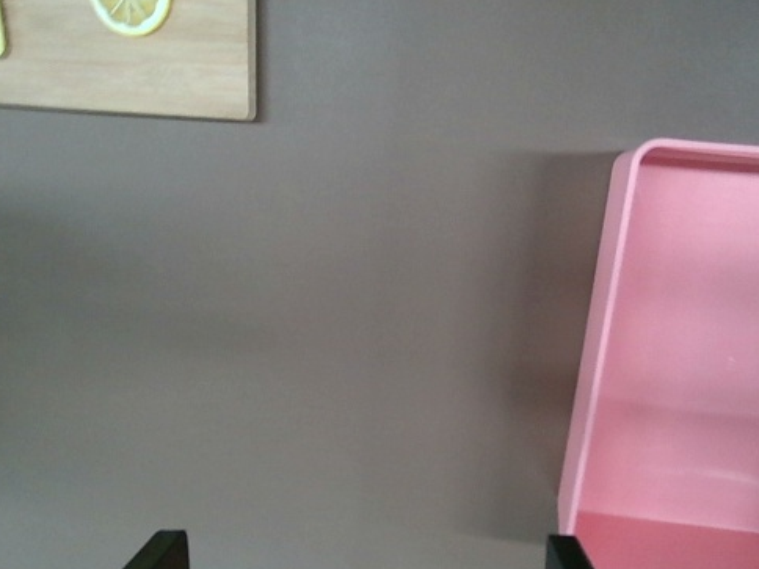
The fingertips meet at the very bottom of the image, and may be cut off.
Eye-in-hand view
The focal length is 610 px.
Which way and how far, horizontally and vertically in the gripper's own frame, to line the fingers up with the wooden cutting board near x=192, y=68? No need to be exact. In gripper coordinates, pointing the fingers straight at the wooden cutting board near x=192, y=68 calls for a shift of 0.15 metres left and 0.21 metres up.
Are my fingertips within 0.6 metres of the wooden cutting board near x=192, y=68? yes
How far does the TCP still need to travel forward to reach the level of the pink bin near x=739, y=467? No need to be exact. The axial distance from the jaws to the pink bin is 0.32 metres.
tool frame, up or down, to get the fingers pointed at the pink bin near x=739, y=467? To aim directly at the pink bin near x=739, y=467, the end effector must shift, in its own frame, down.
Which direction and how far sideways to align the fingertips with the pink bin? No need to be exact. Laterally, the pink bin lies away from the gripper tips by 0.28 metres right.
